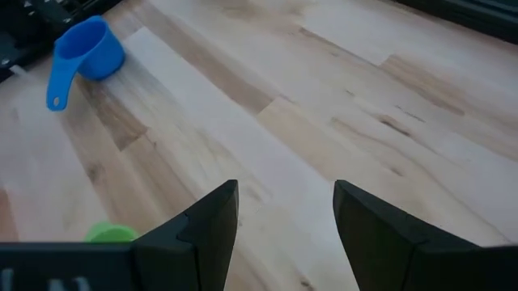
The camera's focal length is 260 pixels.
(1) Shifting the gripper to the camera's left: is that moving closer to the blue cup at pixel [89, 52]?
Solution: yes
(2) If objects were handed over in order from the top of the image to the bottom, which of the green cup at pixel [105, 233] or the blue cup at pixel [89, 52] would be handed over last?
Solution: the green cup
(3) For a loop over y counting up from 0 in top-left-origin pixel coordinates, which is reached first, the blue cup at pixel [89, 52] or the green cup at pixel [105, 233]?
Solution: the blue cup
